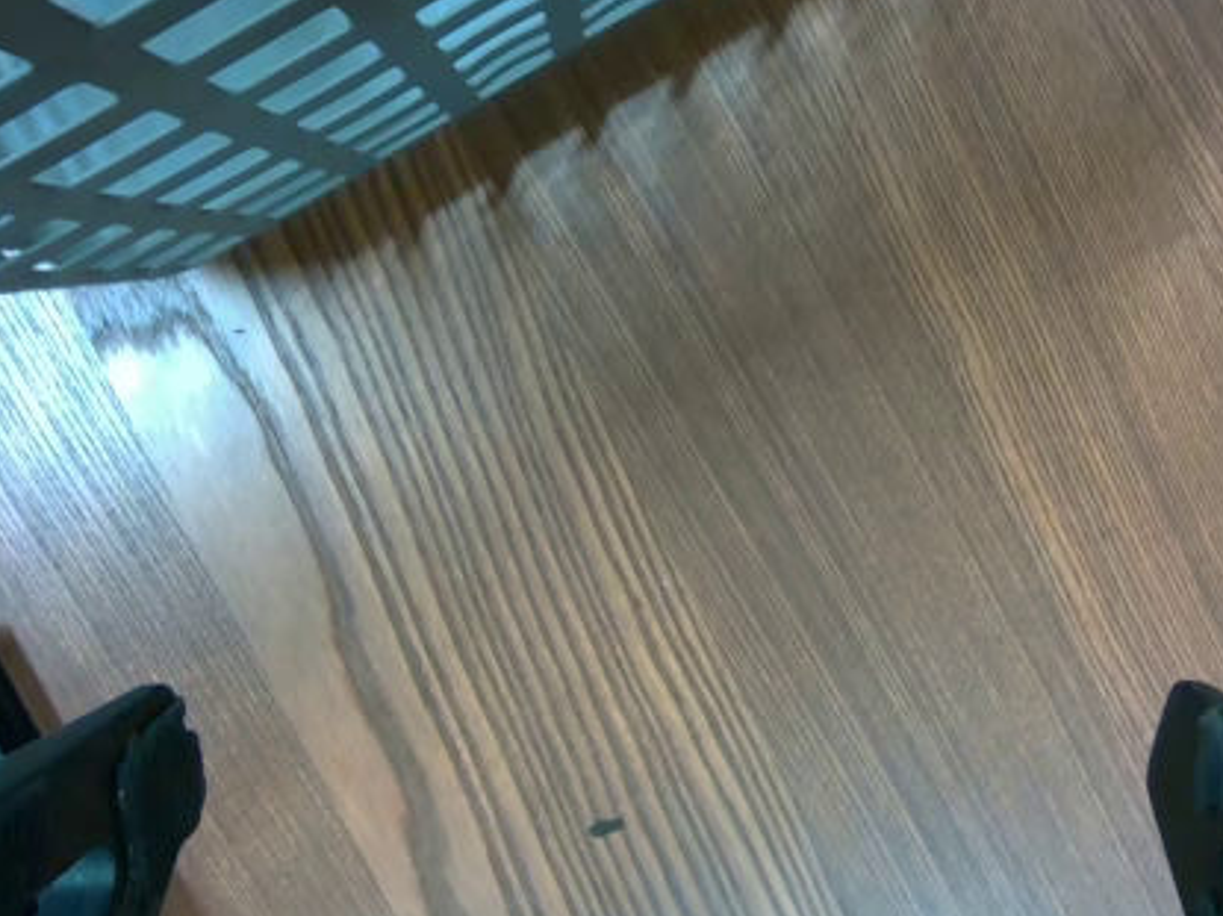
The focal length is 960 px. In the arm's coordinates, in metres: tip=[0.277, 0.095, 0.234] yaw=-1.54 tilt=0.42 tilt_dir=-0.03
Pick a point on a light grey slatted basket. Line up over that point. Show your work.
Light grey slatted basket: at (75, 60)
Spot straight below the gripper: (655, 472)
Offset right in the picture ≈ -0.085 m
Offset up in the picture ≈ 0.081 m
Picture right, in the arm's axes = (cos(yaw), sin(yaw)) = (cos(-1.54), sin(-1.54)) = (0.031, -1.000)
Picture up, in the arm's axes = (-sin(yaw), cos(yaw)) = (1.000, 0.031)
Move = offset right × picture right + offset up × picture up = -0.085 × (0.031, -1.000) + 0.081 × (1.000, 0.031) = (0.078, 0.088) m
New position = tip + move = (0.277, 0.095) + (0.078, 0.088) = (0.355, 0.183) m
Length of the move = √(0.078² + 0.088²) = 0.118 m
Already lined up (within 0.02 m)? 0.118 ≥ 0.02, so no
